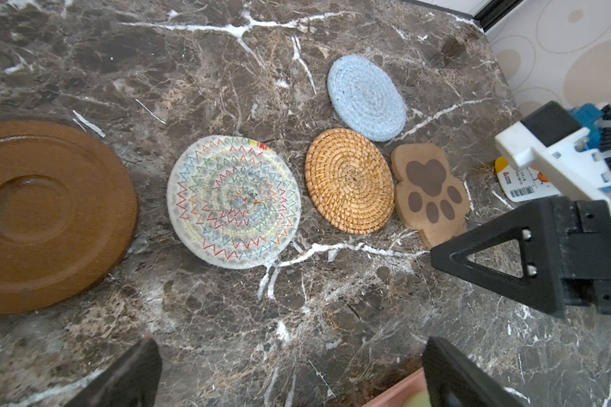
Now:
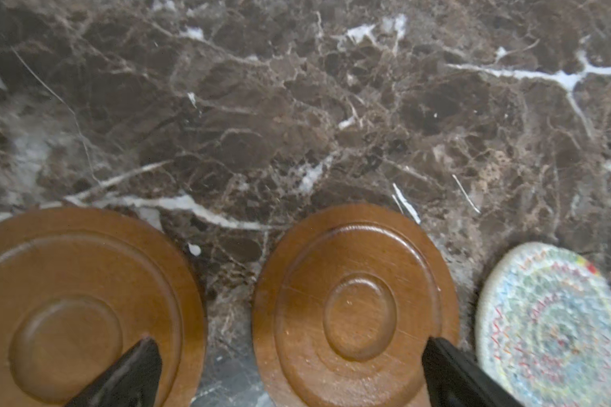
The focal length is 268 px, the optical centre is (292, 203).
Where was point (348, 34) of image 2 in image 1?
[9, 2]
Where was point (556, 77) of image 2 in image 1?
[226, 28]
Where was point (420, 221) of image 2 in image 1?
[105, 135]
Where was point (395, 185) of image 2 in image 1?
[75, 111]
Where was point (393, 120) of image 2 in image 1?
[68, 64]
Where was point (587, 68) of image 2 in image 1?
[252, 22]
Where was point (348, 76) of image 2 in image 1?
[12, 33]
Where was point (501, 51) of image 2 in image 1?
[173, 12]
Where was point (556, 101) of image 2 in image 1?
[228, 44]
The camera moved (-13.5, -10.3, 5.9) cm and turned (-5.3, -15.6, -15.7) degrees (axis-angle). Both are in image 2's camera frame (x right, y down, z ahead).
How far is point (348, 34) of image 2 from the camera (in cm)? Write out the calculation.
Same point in image 1: (9, 2)
Lens distortion: small, but non-square pixels can throw off triangulation
Depth ≈ 16.1 cm
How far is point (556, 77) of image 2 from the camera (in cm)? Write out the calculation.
Same point in image 1: (226, 28)
Lens distortion: small, but non-square pixels can throw off triangulation
Depth ≈ 19.2 cm
